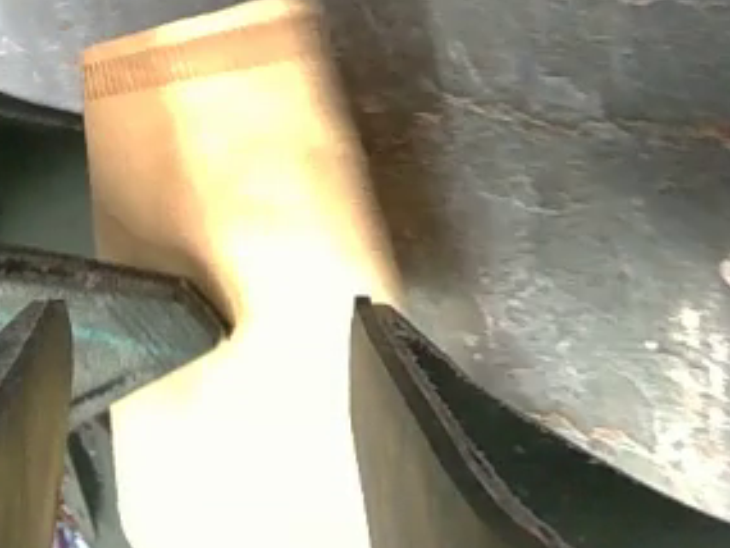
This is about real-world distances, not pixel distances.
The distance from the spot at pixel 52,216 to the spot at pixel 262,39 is 7.0cm.
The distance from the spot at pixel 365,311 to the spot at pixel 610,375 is 3.8cm.
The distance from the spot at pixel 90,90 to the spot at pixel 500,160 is 6.7cm.
